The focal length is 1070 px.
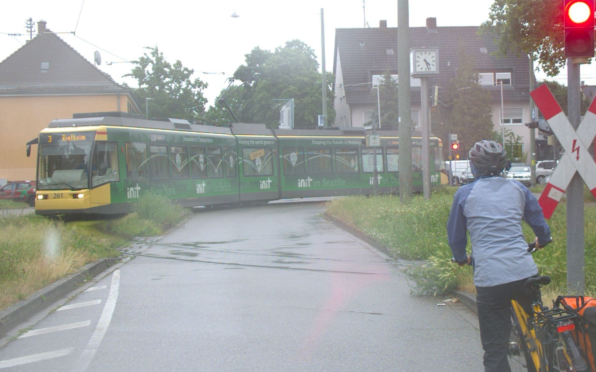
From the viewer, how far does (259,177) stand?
44.7m

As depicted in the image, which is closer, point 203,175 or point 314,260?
point 314,260

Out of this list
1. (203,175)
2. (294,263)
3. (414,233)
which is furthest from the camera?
(203,175)

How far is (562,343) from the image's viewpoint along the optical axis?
550 cm

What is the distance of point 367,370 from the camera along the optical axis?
26.4 feet

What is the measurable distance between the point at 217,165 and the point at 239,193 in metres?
2.59

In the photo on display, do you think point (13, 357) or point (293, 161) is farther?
point (293, 161)

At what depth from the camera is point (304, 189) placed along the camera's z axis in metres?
47.3

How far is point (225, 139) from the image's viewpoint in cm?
4155

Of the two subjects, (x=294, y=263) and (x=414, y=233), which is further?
(x=414, y=233)

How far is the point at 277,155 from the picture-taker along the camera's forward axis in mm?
46066

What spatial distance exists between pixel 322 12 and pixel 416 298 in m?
58.1

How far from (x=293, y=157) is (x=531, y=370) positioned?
1619 inches

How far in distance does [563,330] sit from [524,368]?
1.27 meters

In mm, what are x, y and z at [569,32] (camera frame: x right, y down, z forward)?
(9404, -5298, 37255)

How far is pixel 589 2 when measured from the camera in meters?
33.2

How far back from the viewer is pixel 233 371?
8064 mm

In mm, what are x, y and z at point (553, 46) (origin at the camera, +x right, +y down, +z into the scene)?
(8827, -4790, 37117)

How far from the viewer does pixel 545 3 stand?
107 feet

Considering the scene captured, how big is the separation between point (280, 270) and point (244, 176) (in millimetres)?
27935

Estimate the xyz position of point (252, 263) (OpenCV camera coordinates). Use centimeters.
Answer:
(-72, 121, 1689)

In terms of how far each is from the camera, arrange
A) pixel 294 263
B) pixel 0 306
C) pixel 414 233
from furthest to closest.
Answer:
pixel 414 233
pixel 294 263
pixel 0 306

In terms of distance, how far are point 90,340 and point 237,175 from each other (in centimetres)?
3345
